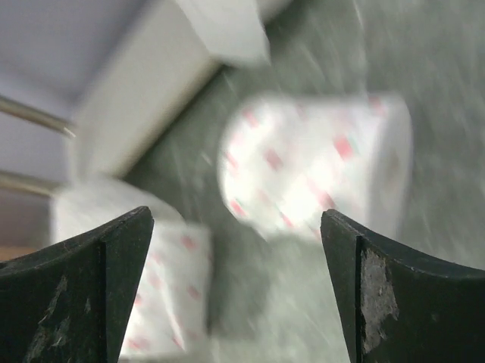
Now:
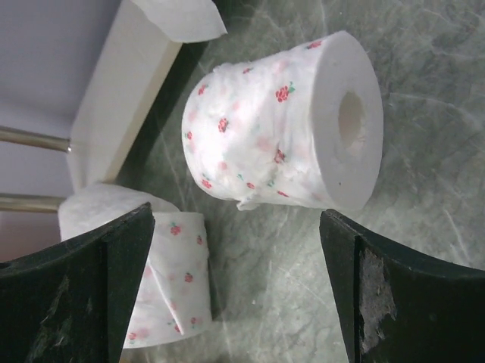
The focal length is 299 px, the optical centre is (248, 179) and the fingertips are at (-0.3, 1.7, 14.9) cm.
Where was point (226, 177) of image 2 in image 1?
[261, 206]
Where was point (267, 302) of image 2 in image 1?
[266, 327]
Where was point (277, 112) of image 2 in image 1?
[334, 160]
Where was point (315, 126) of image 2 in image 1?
[369, 182]
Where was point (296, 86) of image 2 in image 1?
[357, 144]
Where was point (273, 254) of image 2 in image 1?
[280, 282]
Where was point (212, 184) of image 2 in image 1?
[243, 210]
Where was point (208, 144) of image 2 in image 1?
[249, 171]
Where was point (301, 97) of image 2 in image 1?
[361, 154]
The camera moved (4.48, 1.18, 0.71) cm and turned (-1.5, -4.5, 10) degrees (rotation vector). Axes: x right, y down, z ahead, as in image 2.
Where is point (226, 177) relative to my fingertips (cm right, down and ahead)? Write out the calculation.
In image 1: (261, 206)
Lens distortion: small
Corrected for the turn = (261, 206) rotated by (1.5, 4.5, -10) degrees = (288, 194)
Parallax in x = 288 - 226 = 62 px
Pixels from centre = 288 - 248 = 40 px
Depth = (focal length * move right - pixels from centre * move ahead) / parallax = (299 * 4.48 - 40 * 0.71) / 62 = (1339.52 - 28.4) / 62 = 1311.12 / 62 = 21.1 cm
Right of the camera = (x - centre x) * depth / focal length = (226 - 248) * 21.1 / 299 = -1.6 cm
Down from the camera = (y - centre y) * depth / focal length = (177 - 179) * 21.1 / 299 = -0.1 cm
From the fingertips = (right, down, depth) - fingertips = (-1.6, -0.1, 21.1) - (-0.3, 1.7, 14.9) = (-1.3, -1.8, 6.2) cm
Between the fingers? no
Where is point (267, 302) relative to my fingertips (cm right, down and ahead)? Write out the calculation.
In image 1: (266, 327)
Lens distortion: small
Corrected for the turn = (266, 327) rotated by (1.5, 4.5, -10) degrees = (314, 312)
Parallax in x = 314 - 267 = 47 px
Pixels from centre = 314 - 248 = 66 px
Depth = (focal length * move right - pixels from centre * move ahead) / parallax = (299 * 4.48 - 66 * 0.71) / 47 = (1339.52 - 46.86) / 47 = 1292.66 / 47 = 27.5 cm
Right of the camera = (x - centre x) * depth / focal length = (267 - 248) * 27.5 / 299 = 1.7 cm
Down from the camera = (y - centre y) * depth / focal length = (302 - 179) * 27.5 / 299 = 11.3 cm
From the fingertips = (right, down, depth) - fingertips = (1.7, 11.3, 27.5) - (-0.3, 1.7, 14.9) = (2.0, 9.6, 12.6) cm
Between the fingers? no
